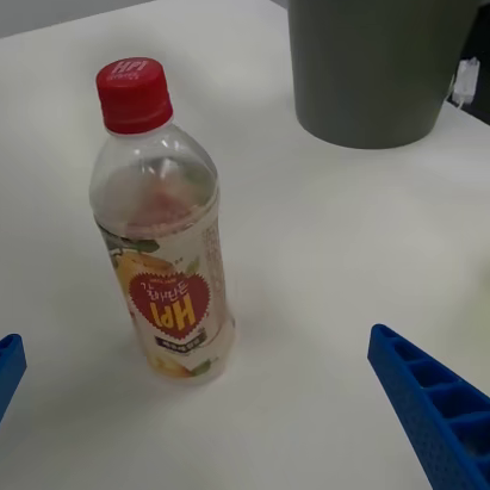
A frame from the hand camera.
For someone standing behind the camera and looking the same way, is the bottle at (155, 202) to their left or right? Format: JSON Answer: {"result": "left"}
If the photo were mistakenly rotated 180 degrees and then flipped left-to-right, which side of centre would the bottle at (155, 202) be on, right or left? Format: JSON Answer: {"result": "left"}
